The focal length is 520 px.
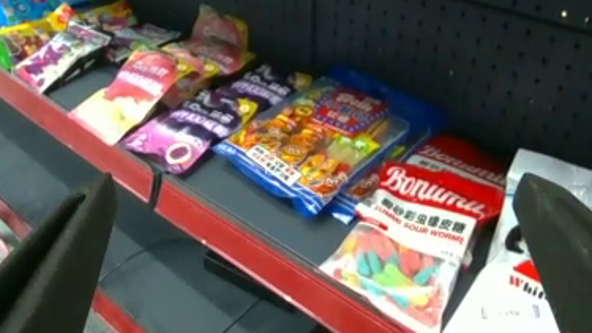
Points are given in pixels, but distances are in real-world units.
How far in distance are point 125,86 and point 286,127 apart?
0.818 ft

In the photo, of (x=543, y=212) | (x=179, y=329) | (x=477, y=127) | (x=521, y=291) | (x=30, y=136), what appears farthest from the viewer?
(x=30, y=136)

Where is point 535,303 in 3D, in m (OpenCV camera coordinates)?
(0.202, 0.116, 0.435)

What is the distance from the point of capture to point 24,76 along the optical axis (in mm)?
770

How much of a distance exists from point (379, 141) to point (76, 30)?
1.765 ft

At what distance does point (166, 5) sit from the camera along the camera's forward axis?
3.011 feet

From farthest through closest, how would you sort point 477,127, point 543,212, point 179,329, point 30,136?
point 30,136 → point 179,329 → point 477,127 → point 543,212

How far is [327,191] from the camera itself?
0.530m

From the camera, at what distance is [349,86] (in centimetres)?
69.0

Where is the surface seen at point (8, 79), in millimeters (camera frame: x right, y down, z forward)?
(-438, -132, 782)

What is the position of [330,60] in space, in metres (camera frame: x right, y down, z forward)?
(0.048, -0.145, 0.737)

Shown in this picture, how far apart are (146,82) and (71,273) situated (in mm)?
644

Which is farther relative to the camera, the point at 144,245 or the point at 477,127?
the point at 144,245

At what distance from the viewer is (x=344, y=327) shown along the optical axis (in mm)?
473

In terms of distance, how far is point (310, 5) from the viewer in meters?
0.714

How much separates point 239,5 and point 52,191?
671 mm

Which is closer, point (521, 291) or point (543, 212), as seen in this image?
point (543, 212)

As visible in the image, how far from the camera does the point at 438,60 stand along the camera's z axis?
630mm

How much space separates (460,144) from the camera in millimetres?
628

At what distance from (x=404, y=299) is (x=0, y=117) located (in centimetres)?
128.9

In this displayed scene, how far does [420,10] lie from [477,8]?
0.067 metres

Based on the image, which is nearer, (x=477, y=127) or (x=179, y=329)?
(x=477, y=127)

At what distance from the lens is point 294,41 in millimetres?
765
